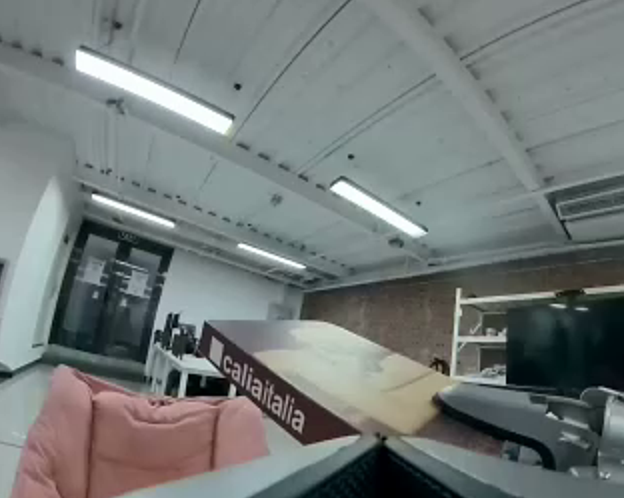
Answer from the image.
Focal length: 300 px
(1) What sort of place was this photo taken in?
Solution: An indoor office or lab-like room
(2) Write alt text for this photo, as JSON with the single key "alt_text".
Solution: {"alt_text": "Tilted wide view of a room with a pink padded seat, a box-like item with lettering on its side, and long ceiling lights"}
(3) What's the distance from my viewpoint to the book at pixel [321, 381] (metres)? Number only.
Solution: 0.20
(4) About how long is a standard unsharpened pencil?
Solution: About 19 cm
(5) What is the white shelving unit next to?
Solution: The white shelving unit is next to a large dark screen.
